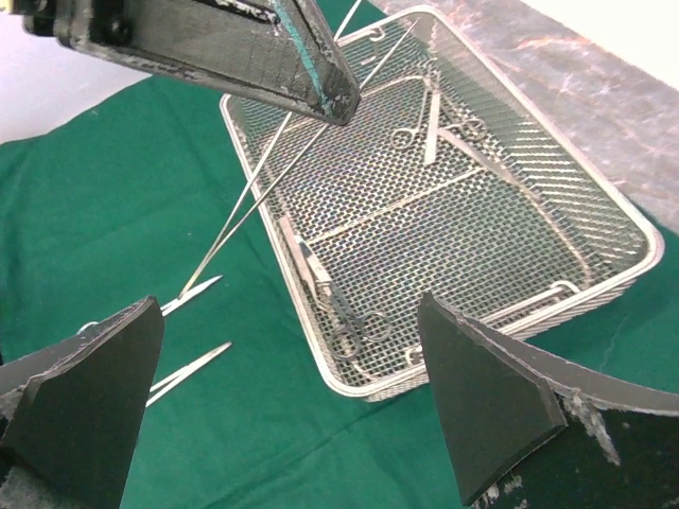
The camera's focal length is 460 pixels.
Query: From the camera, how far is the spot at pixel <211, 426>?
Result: about 37.8 centimeters
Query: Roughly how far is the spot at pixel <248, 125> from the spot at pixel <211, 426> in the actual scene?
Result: about 32.9 centimeters
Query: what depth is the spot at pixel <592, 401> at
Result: about 7.0 centimeters
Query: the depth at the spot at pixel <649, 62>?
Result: about 50.0 centimeters
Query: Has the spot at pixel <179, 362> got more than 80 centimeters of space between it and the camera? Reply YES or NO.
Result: NO
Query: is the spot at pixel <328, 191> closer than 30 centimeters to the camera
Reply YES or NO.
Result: NO
